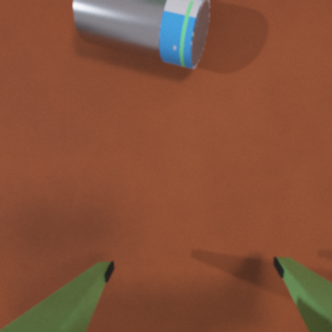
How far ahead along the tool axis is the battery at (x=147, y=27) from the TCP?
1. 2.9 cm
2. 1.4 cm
2.
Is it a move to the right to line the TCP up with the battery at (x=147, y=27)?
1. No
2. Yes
1.
